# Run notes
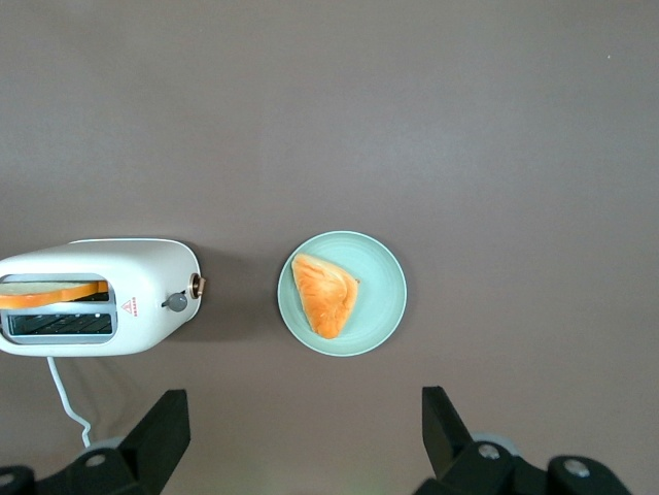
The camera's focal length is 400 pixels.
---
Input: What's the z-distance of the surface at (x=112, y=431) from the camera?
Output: 26.3 inches
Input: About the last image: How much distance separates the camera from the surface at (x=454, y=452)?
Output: 4.0 inches
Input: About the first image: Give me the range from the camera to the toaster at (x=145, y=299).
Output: 18.6 inches
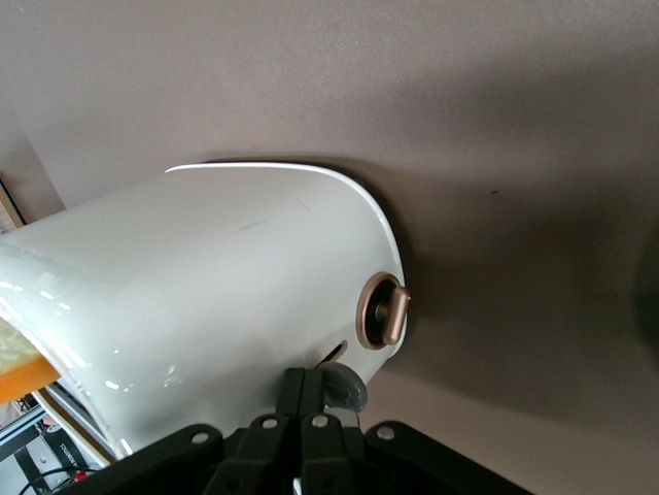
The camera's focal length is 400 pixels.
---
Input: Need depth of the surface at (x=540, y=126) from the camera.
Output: 6.2 inches
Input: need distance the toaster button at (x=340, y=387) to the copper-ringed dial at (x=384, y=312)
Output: 2.1 inches
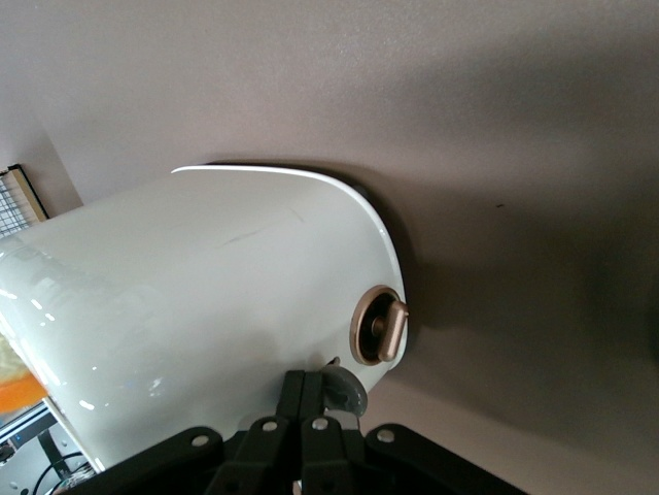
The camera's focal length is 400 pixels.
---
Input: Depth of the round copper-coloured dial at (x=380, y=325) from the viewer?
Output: 7.4 inches
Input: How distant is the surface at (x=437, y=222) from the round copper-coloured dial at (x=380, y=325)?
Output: 2.2 inches
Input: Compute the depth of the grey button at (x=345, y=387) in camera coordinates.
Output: 5.9 inches
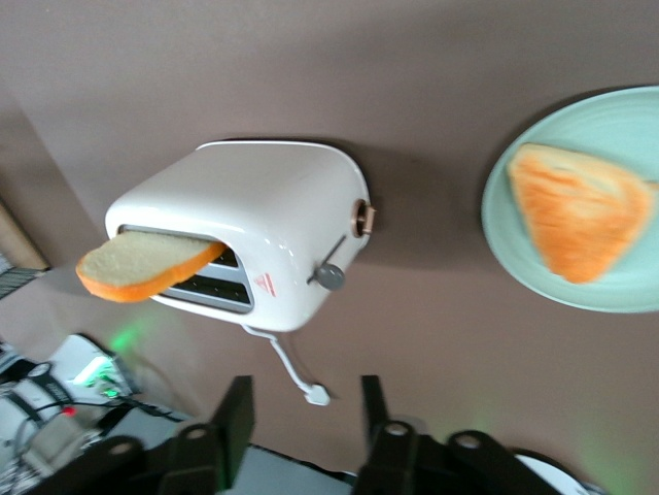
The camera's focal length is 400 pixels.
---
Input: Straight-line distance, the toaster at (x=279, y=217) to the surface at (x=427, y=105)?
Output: 6.6 inches
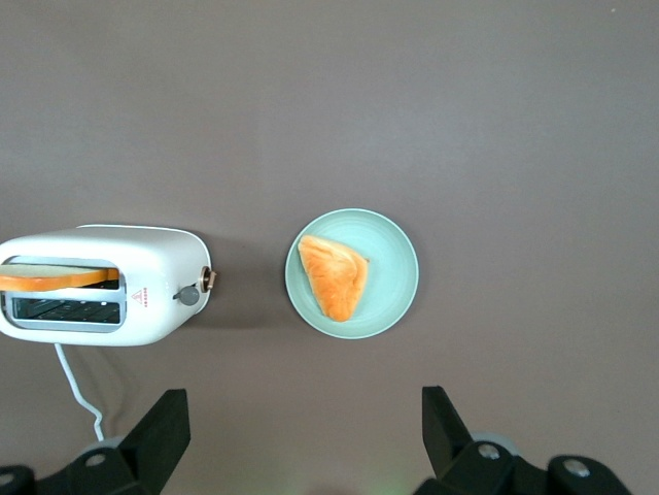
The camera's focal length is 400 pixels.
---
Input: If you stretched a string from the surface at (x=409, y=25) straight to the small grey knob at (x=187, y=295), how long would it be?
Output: 19.1 inches
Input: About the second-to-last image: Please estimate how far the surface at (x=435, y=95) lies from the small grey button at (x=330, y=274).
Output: 7.1 inches
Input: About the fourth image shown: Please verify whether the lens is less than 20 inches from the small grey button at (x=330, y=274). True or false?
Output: True
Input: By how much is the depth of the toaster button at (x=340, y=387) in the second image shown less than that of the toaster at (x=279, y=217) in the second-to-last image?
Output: 6.4 inches
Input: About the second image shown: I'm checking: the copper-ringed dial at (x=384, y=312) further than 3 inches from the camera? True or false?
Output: True
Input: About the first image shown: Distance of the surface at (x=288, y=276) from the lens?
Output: 24.3 inches
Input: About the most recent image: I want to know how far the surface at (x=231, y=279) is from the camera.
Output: 24.4 inches
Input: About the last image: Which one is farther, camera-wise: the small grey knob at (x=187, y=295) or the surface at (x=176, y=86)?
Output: The surface at (x=176, y=86)
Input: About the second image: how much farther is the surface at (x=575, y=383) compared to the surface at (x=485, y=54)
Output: 1.5 inches
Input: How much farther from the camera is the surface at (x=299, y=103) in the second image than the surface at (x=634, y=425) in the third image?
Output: 2.1 inches
